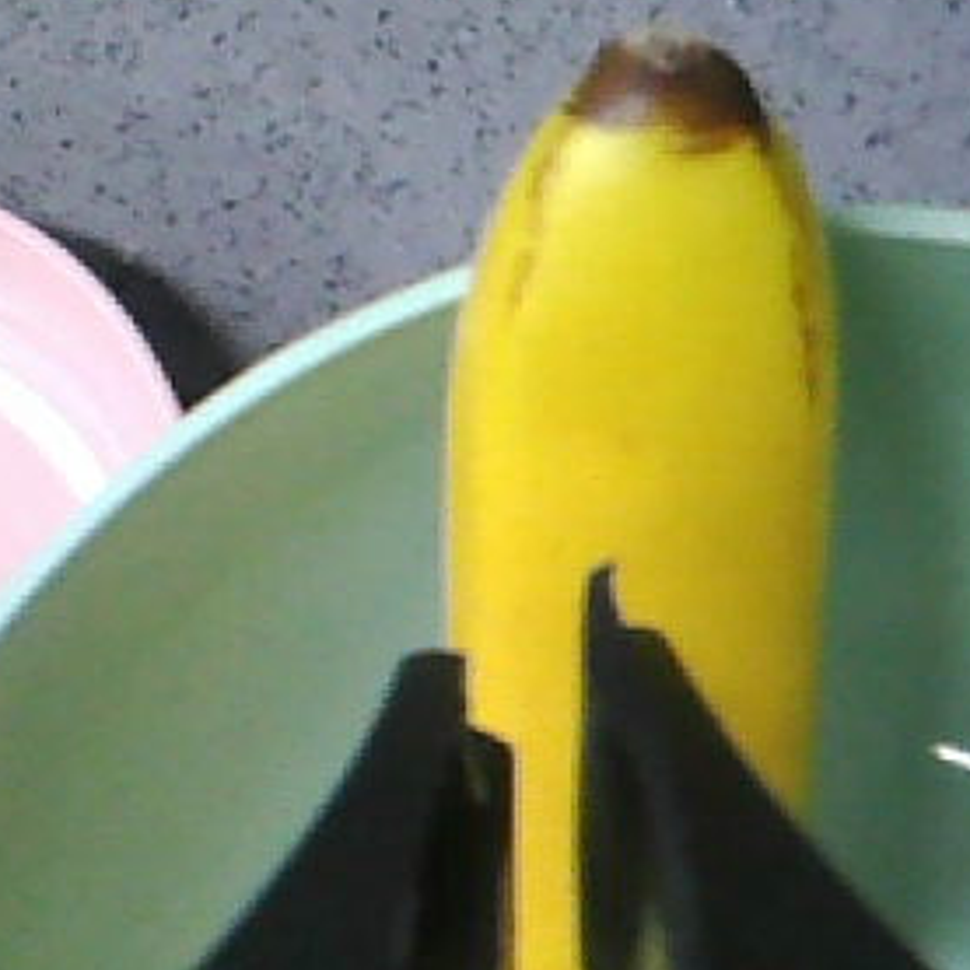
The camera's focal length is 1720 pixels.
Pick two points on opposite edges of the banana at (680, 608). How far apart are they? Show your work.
Physical span ≈ 3.6 cm
Opposite edges: (449, 597), (817, 615)
Span in the image = √((817 − 449)² + (615 − 597)²) = 368 px
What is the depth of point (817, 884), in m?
0.08
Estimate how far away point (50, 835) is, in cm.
19.4
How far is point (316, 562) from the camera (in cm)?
20.4
